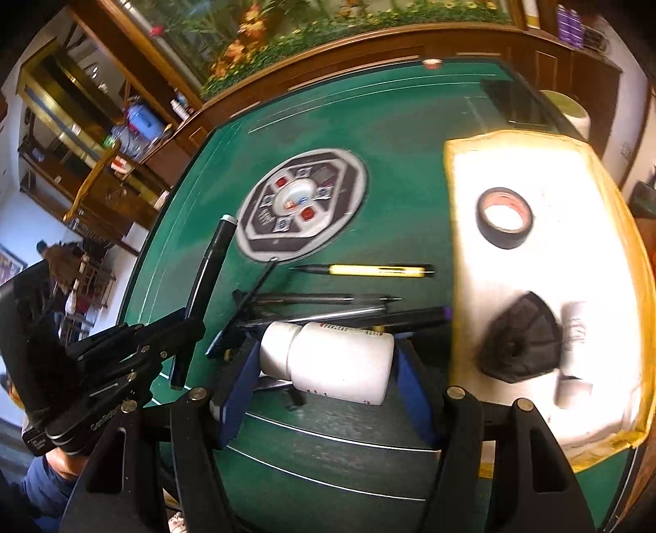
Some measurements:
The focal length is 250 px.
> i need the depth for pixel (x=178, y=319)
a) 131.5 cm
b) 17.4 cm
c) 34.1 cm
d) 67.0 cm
b)
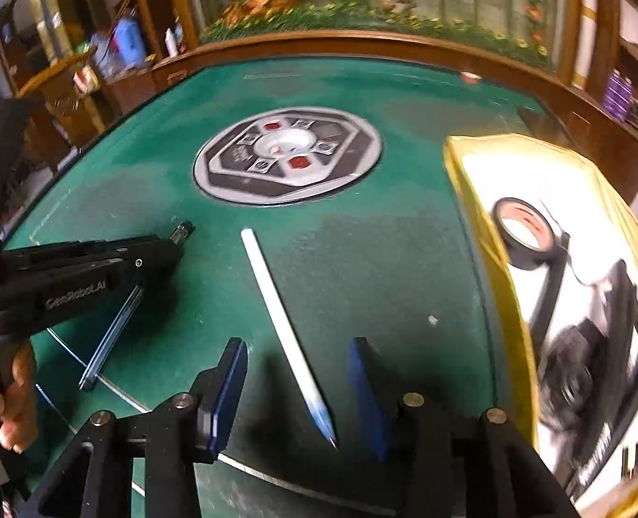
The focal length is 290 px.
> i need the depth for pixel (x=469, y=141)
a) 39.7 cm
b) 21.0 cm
b)
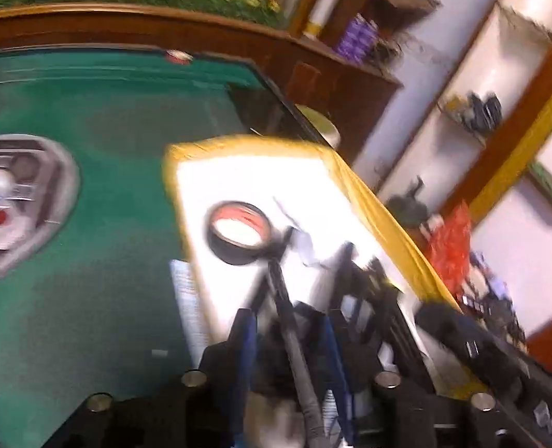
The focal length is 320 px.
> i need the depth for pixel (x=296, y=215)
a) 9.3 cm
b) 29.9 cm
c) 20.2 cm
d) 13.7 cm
b)
